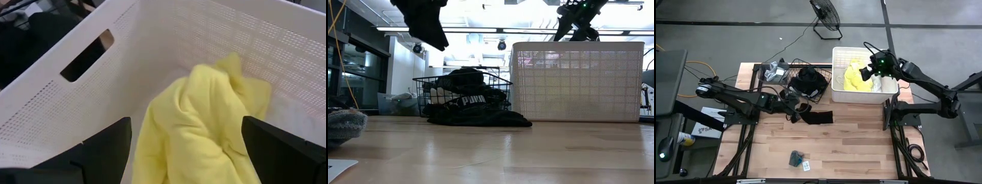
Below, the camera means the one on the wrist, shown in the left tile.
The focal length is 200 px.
how far the neon yellow cloth at (195,132) from the spot at pixel (27,14)
Reply in plain English.
A string stretched from the neon yellow cloth at (195,132) to the spot at pixel (27,14) would measure 50.4 cm.
how far the spot at pixel (157,88) from the spot at pixel (290,128)
Reply in plain English.
A string stretched from the spot at pixel (157,88) to the spot at pixel (290,128) would measure 24.2 cm.
how far the spot at pixel (325,69) from the spot at pixel (32,84)
Reply in plain English.
A string stretched from the spot at pixel (325,69) to the spot at pixel (32,84) would measure 31.4 cm.
how far the spot at pixel (159,110) from the spot at pixel (182,14)
Reply in plain English.
A string stretched from the spot at pixel (159,110) to the spot at pixel (182,14) would measure 15.0 cm.
Which of the spot at pixel (157,88) and the neon yellow cloth at (195,132) is at the front, depth-wise? Reply in plain English.
From the camera's viewpoint, the closer of the spot at pixel (157,88) and the neon yellow cloth at (195,132) is the neon yellow cloth at (195,132).
